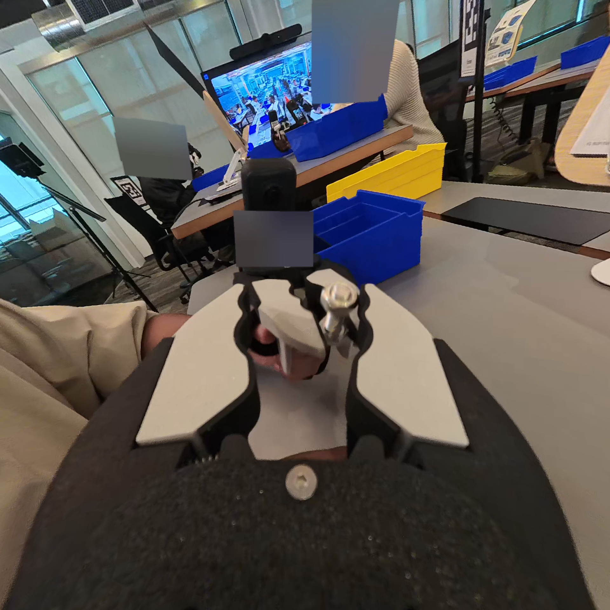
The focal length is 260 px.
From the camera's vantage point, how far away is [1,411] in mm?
247

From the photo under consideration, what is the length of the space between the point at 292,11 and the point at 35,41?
3378 millimetres

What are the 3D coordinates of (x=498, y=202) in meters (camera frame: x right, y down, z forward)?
(0.387, -0.206, 0.512)

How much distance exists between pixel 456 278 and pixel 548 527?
38.1 cm

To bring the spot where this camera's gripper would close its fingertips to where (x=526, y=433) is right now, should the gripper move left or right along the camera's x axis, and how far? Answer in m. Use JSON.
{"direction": "right", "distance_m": 0.175}

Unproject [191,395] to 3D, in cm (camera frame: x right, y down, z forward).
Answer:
(-3.1, 2.5, 7.0)

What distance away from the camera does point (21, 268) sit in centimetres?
331.5

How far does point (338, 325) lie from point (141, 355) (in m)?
0.374

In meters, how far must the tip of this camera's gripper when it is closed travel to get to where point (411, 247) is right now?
0.322

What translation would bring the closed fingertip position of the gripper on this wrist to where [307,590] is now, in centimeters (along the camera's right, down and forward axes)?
(0.1, 5.1, -10.6)

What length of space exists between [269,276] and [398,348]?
0.473 feet

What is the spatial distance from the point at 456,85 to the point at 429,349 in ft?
5.365

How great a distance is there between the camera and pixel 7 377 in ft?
0.867

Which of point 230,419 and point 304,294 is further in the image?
point 304,294

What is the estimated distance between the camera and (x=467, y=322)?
305 mm

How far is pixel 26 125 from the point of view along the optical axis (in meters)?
3.373

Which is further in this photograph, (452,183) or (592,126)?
(452,183)

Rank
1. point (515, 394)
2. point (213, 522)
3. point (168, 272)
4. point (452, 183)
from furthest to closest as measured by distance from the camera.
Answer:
point (168, 272), point (452, 183), point (515, 394), point (213, 522)

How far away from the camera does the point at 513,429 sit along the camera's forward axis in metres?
0.062

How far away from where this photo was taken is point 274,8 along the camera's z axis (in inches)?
139.11

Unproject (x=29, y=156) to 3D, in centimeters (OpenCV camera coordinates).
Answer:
(-279.2, -150.6, 259.0)

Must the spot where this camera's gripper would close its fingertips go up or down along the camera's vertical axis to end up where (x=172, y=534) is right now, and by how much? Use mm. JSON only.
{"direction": "down", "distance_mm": 48}

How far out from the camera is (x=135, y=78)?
12.234 feet

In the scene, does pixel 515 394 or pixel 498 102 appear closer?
pixel 515 394

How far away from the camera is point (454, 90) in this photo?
46.82 inches

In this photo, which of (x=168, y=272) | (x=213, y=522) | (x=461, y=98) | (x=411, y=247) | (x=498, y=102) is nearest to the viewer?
(x=213, y=522)

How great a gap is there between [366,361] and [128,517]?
0.213 ft
